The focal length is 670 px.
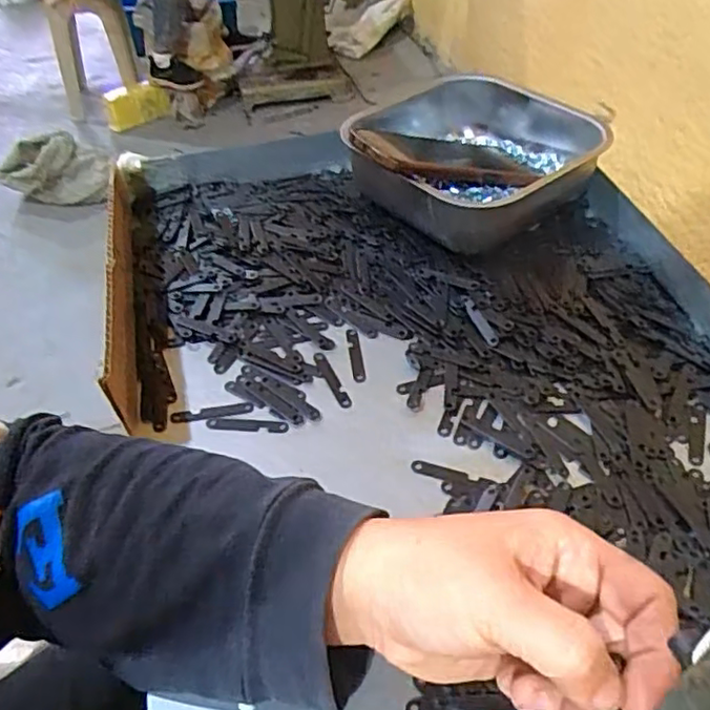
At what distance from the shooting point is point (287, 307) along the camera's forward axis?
501mm

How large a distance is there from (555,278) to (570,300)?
0.088 feet

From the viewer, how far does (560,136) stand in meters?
0.58

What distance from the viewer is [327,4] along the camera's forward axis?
2.40 meters

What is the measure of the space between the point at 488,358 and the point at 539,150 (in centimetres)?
24.1

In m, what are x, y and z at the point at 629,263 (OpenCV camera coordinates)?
(0.211, -0.071, 0.515)

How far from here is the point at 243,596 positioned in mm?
272

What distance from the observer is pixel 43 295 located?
1.91m

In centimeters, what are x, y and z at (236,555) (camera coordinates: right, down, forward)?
(-4.9, 8.2, 27.6)

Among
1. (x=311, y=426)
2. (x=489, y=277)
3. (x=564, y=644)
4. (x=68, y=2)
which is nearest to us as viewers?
(x=564, y=644)

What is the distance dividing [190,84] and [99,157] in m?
0.59

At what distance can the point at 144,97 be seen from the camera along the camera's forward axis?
8.153ft

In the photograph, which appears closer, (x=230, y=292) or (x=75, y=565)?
(x=75, y=565)

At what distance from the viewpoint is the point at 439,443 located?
1.360 feet

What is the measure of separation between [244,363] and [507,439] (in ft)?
0.60

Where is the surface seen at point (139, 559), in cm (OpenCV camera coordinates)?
(-9.3, 8.8, 28.8)

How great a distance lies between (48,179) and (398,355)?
192.2 cm

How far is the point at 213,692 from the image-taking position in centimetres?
28.9

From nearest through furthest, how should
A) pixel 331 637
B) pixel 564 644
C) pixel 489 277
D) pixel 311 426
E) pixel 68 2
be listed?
pixel 564 644 < pixel 331 637 < pixel 311 426 < pixel 489 277 < pixel 68 2

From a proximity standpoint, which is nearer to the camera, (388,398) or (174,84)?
(388,398)

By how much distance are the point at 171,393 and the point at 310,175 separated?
0.27m

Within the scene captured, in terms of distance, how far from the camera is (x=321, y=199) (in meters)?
0.60

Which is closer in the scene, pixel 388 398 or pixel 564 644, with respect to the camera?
pixel 564 644
